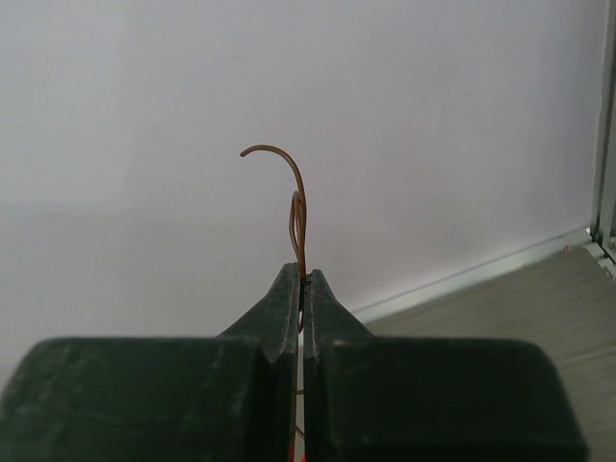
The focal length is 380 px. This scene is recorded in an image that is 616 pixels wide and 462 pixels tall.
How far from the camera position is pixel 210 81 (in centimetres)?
36.1

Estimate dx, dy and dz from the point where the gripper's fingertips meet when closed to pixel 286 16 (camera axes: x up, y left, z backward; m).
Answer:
(0.205, 0.017, -0.177)

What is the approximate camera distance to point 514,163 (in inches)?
18.55

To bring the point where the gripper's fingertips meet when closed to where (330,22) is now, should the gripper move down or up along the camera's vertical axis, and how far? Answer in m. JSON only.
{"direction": "up", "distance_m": 0.204}

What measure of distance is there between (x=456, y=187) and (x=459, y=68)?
0.16 metres

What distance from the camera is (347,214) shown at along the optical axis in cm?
50.7

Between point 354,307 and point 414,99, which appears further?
point 354,307

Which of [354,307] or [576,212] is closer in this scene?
[576,212]

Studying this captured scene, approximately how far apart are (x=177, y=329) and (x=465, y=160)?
545 millimetres

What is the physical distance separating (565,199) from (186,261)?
21.55 inches

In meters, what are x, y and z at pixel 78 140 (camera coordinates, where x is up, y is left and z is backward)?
(0.095, 0.242, -0.392)

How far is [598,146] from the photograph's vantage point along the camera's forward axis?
18.25 inches

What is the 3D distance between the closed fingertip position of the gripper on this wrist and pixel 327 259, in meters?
0.42

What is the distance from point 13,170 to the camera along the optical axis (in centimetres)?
41.0

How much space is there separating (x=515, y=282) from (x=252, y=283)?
1.335 ft

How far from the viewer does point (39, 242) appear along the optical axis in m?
0.49

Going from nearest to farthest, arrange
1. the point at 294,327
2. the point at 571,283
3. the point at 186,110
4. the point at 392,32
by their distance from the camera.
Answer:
the point at 294,327
the point at 392,32
the point at 186,110
the point at 571,283

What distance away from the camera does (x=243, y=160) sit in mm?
429

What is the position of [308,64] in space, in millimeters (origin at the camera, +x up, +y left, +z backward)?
(158, 1, -359)

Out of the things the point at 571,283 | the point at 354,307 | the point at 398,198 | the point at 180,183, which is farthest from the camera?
the point at 354,307

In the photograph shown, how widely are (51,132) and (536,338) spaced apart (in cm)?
64.4

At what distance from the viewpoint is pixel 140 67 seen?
345 millimetres

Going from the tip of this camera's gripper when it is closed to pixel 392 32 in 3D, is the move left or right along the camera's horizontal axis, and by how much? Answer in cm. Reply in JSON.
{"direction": "right", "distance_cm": 7.9}

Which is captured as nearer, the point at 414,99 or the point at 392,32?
the point at 392,32

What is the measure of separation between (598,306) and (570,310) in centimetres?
3.3

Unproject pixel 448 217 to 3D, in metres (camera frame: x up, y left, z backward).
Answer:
(0.019, -0.195, -0.529)

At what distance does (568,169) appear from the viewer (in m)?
0.49
